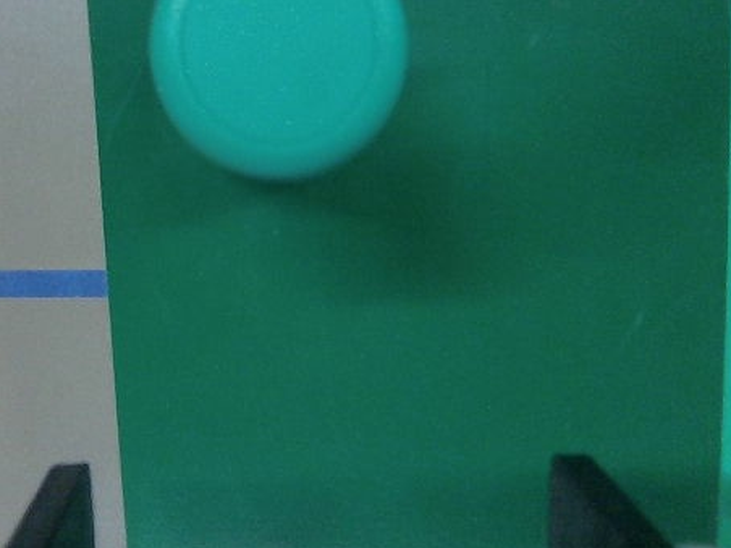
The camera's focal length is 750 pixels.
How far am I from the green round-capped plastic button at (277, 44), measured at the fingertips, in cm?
I'd put it at 9.0 centimeters.

